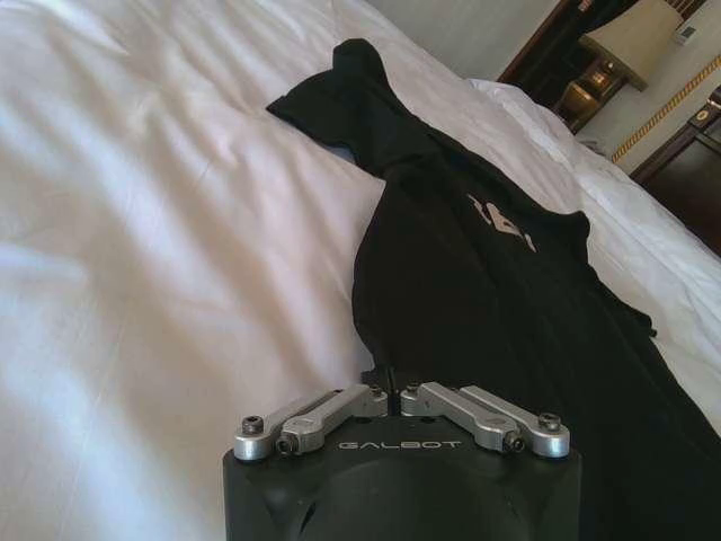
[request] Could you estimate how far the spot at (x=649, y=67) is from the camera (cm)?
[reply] 222.4 centimetres
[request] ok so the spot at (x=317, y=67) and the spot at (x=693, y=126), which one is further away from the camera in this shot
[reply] the spot at (x=693, y=126)
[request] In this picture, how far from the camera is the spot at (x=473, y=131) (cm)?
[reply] 87.6 centimetres
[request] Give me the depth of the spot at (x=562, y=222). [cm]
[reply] 64.2 centimetres
